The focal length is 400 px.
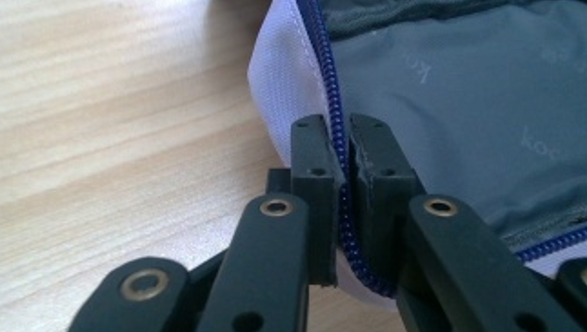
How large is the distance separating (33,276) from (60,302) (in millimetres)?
13

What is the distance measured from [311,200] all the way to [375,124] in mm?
36

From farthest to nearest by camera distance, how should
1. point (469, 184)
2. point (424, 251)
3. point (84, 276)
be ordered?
point (469, 184) → point (84, 276) → point (424, 251)

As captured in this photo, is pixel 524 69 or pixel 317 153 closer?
pixel 317 153

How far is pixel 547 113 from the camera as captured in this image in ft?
0.618

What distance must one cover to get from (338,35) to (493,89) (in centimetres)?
8.2

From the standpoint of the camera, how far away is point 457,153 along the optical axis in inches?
6.82

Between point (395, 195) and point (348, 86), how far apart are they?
4.32 inches

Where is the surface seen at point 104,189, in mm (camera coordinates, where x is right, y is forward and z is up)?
(-72, 155, -9)

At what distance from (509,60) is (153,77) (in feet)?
0.588

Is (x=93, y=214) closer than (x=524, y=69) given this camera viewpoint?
Yes

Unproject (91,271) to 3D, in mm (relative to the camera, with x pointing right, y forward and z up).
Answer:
(-70, 142, -37)

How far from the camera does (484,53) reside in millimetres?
201

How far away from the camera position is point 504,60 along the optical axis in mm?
200

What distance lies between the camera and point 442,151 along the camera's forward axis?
173mm

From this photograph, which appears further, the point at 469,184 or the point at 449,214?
the point at 469,184

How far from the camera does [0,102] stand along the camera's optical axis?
0.166 metres

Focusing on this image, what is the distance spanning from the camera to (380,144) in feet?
0.312

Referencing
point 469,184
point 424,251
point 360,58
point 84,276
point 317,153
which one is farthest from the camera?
point 360,58

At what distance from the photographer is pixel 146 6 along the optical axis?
0.651ft

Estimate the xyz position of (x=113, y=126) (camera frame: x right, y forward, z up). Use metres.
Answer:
(-0.075, 0.167, 0.017)

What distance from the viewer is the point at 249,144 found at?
0.172 m

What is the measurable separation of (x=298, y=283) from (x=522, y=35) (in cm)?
21.5
